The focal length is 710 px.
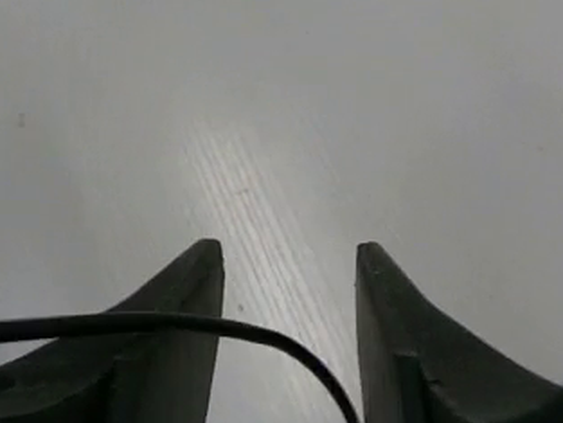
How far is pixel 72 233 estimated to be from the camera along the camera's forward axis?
0.40m

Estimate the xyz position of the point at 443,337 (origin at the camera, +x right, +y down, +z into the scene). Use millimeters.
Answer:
(21, 16, 93)

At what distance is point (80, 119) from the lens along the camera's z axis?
1.383ft

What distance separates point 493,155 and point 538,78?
6.1cm

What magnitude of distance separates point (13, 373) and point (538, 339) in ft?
1.05

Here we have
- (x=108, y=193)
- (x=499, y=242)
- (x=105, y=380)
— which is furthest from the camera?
(x=108, y=193)

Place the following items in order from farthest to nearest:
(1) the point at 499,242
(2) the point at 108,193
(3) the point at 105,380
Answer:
(2) the point at 108,193 → (1) the point at 499,242 → (3) the point at 105,380

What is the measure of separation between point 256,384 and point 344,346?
4.8 cm

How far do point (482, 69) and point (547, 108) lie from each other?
0.04 metres

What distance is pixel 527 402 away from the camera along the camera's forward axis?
0.222 ft

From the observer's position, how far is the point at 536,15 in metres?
0.43

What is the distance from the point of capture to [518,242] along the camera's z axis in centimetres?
37.6

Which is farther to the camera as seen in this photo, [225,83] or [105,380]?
[225,83]

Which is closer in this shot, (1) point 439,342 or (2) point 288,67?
(1) point 439,342

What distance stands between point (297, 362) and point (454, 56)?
0.669 feet

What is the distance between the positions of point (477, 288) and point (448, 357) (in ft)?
0.97

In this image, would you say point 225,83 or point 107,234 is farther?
point 225,83

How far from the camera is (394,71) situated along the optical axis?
16.50 inches

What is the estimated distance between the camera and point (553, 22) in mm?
425

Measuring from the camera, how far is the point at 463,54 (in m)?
0.42

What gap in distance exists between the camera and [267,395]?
0.36 metres

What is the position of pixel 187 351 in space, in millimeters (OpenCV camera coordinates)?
(-15, 22, 115)

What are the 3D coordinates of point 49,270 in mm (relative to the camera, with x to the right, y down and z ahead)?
(-125, 32, 389)
